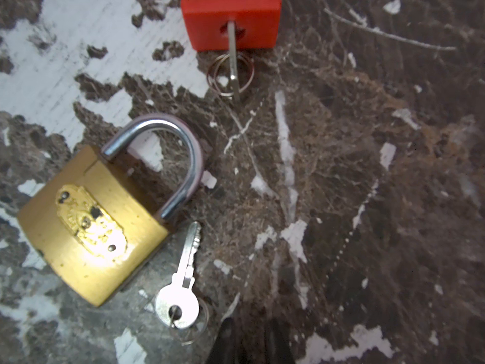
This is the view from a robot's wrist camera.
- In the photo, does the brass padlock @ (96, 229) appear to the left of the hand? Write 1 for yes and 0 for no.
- 1
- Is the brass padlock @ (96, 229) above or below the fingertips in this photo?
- Above
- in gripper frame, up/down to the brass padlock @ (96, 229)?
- Up: 4.1 cm
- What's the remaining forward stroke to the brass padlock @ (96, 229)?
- 1.0 cm
